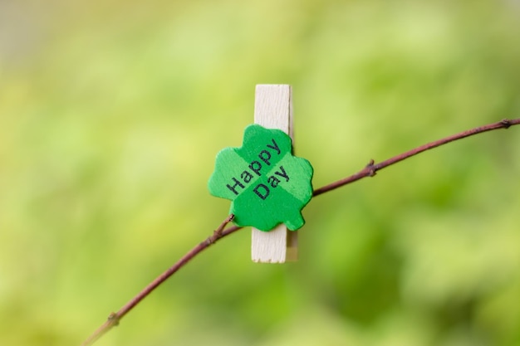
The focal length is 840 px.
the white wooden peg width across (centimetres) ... 0.8
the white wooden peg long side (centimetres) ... 3.5
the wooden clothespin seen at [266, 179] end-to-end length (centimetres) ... 3.5
